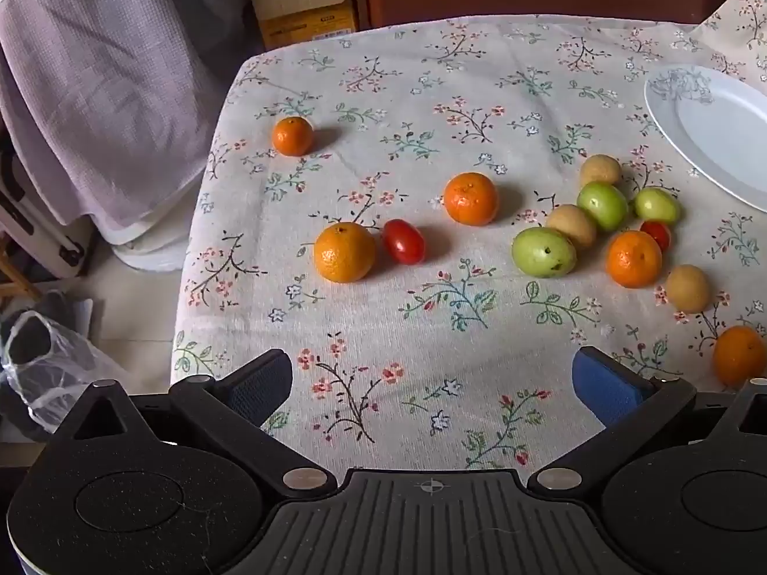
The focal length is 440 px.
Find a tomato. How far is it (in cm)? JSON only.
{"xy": [404, 243], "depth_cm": 23.8}
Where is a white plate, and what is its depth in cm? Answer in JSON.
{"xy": [727, 128], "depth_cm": 32.2}
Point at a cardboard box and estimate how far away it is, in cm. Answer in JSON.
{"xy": [301, 0], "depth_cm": 46.6}
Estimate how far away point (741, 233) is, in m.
0.253
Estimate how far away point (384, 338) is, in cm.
22.1
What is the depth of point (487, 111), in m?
0.328
